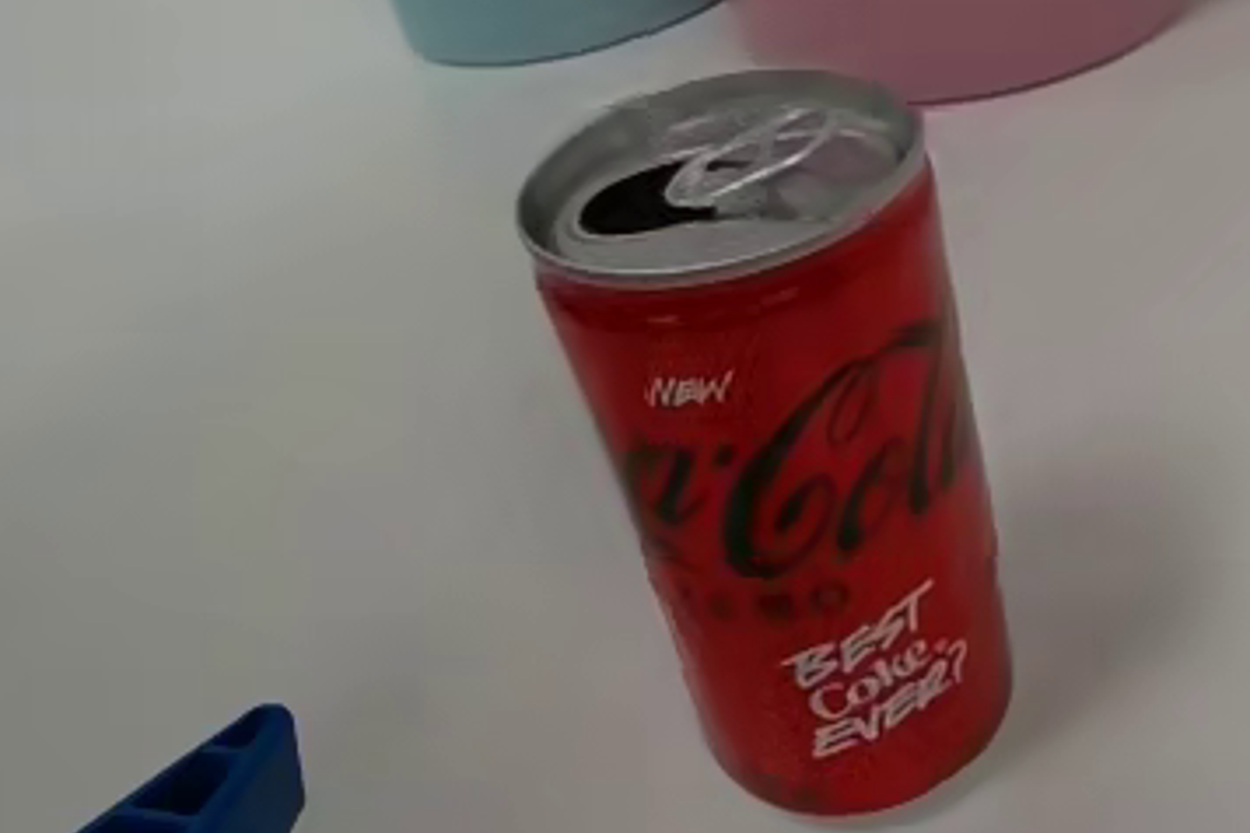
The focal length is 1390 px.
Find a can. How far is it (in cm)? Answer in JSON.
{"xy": [765, 337], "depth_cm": 15.8}
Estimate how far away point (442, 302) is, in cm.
36.0
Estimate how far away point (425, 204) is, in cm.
41.0
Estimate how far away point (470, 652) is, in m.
0.252
